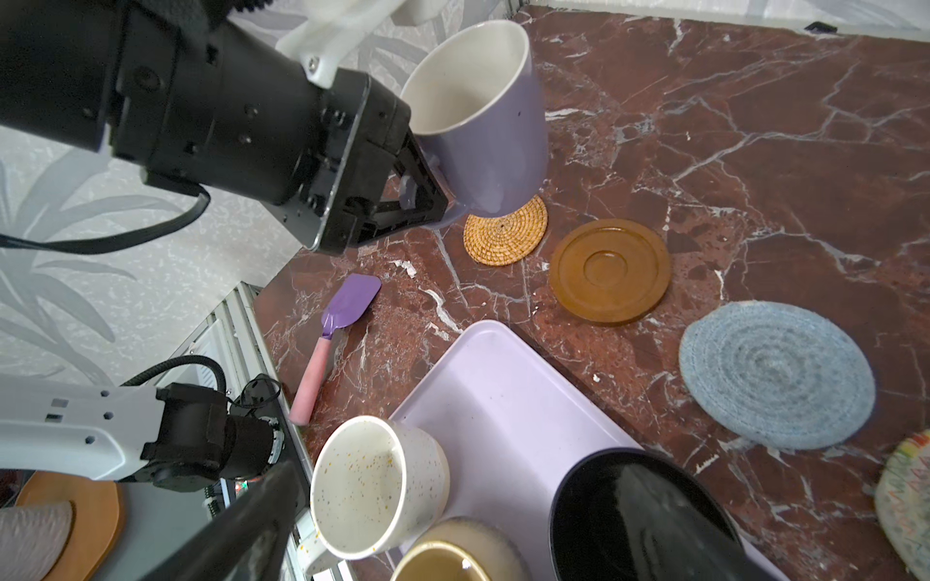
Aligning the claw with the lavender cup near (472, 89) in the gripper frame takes 1.9 centimeters right and 10.4 centimeters up.
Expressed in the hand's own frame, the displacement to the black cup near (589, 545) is 10.2 centimeters right, 17.5 centimeters down and 7.3 centimeters forward.
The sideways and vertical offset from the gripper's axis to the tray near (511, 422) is 5.9 centimeters right and 15.6 centimeters down.
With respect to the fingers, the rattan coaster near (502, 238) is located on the right.
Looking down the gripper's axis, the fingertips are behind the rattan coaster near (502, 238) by 32.1 centimeters.
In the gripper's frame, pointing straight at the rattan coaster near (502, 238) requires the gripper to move down.
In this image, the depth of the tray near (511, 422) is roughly 31.1 centimeters.
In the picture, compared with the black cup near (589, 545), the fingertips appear higher.
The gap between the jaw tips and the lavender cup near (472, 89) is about 24.2 centimeters.
